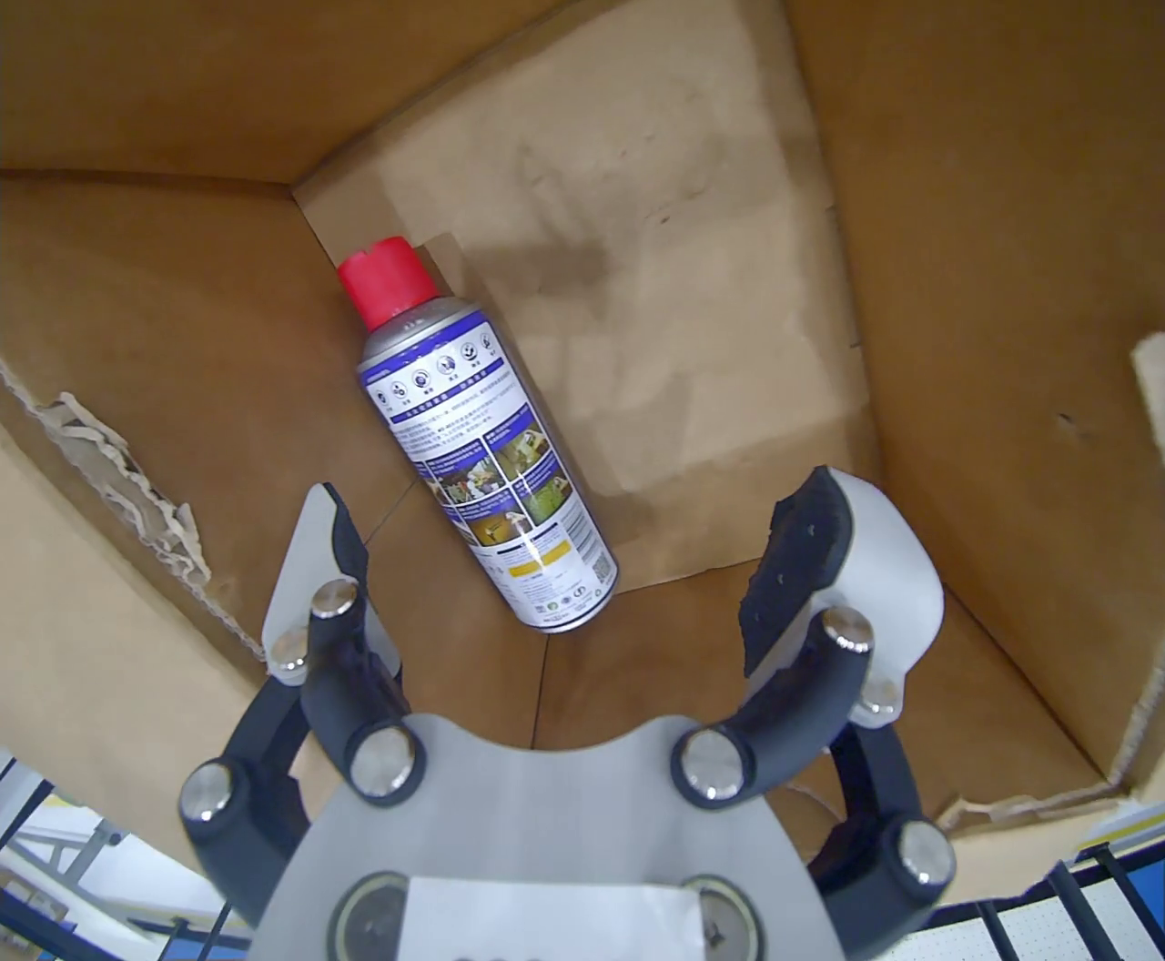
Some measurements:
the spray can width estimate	62 mm.
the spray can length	195 mm.
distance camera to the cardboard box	131 mm.
